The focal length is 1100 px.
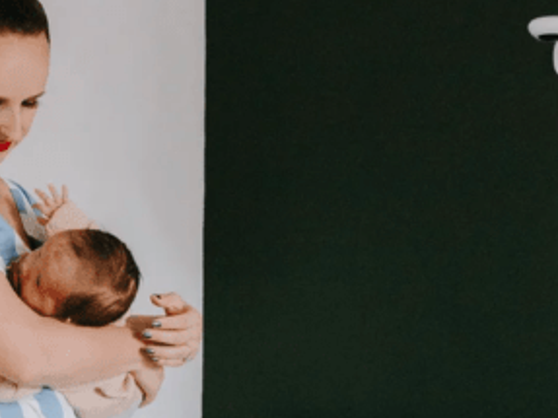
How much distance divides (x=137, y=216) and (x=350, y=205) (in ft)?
1.44

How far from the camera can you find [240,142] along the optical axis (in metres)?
2.44

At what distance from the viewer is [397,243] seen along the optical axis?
7.38 feet

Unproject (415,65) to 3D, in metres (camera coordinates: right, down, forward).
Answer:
(0.26, -0.28, 2.24)

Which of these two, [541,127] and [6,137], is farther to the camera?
[541,127]

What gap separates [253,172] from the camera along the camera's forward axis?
2.42 m

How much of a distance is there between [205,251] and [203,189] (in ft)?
0.46

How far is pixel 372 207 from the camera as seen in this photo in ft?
7.46

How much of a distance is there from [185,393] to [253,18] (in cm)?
83

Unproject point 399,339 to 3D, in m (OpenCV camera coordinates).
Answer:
(0.24, 0.26, 2.25)

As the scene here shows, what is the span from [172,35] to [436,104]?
0.58 meters

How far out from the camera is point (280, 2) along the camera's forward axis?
2394 millimetres

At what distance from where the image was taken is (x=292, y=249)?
7.76 ft

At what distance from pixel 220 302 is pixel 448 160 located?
0.60 meters

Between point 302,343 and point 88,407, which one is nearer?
point 88,407

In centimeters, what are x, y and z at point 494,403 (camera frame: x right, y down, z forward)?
(41, 37, 216)

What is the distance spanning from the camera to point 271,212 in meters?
2.39

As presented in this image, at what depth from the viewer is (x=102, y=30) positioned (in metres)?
2.15

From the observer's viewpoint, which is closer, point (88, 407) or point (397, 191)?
point (88, 407)

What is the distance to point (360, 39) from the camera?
230 cm

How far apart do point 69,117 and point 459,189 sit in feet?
2.50
